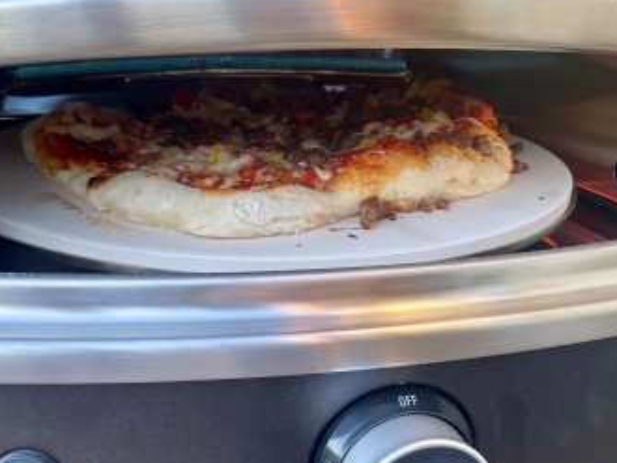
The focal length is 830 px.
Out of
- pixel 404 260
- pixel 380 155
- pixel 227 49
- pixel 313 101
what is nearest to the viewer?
pixel 227 49

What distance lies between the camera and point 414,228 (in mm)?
567

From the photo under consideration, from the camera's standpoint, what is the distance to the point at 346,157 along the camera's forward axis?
2.12ft

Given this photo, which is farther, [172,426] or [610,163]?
[610,163]

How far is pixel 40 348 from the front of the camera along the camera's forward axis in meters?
0.43

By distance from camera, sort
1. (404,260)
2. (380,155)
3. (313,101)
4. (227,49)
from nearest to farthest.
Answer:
1. (227,49)
2. (404,260)
3. (380,155)
4. (313,101)

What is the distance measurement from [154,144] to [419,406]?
1.12 feet

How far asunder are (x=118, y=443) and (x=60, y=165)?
0.25 m

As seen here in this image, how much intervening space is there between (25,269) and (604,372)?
0.38 m

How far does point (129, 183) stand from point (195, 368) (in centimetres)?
19

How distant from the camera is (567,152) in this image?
2.61 ft

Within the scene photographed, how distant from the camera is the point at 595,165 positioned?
0.76 meters

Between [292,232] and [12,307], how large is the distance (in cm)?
19

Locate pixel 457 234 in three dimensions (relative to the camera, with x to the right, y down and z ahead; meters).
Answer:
(0.10, 0.00, 0.55)

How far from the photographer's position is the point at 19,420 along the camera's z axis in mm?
447

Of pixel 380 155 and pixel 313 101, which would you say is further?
pixel 313 101

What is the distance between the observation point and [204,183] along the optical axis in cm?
59

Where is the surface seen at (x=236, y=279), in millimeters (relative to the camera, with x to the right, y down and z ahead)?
(-40, 27, 458)

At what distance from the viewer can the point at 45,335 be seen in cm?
44

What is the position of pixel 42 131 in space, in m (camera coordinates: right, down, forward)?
(-0.22, -0.08, 0.68)

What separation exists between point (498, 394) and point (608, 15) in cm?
23

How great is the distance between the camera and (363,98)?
0.85 meters

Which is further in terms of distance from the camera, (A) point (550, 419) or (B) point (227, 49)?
(A) point (550, 419)
